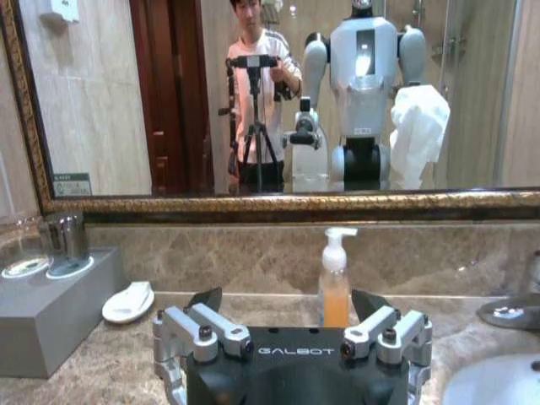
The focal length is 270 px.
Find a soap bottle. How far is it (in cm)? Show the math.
Position in the image: (334, 287)
Edge pixels: (320, 276), (348, 278)
Span in pixels = sqrt((348 - 320)^2 + (278 - 276)^2) = 28 px
Real span ≈ 4.7 cm
Distance from the camera = focal length * real span / span in pixels = 270 * 4.7 / 28 = 45.3 cm
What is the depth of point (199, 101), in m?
1.88
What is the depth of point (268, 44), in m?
1.61
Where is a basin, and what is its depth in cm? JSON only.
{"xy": [507, 380], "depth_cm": 42.1}
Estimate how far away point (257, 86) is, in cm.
153.1
